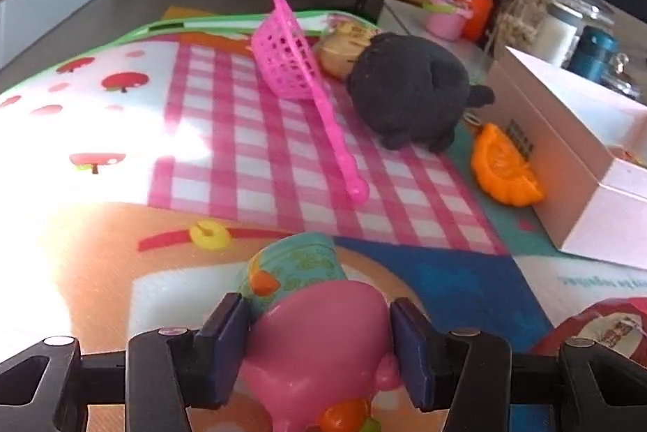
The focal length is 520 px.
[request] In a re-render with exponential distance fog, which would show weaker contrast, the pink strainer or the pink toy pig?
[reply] the pink strainer
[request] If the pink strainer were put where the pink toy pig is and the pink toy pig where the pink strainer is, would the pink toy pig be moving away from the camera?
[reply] yes
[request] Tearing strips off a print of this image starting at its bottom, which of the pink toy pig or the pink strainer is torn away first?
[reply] the pink toy pig
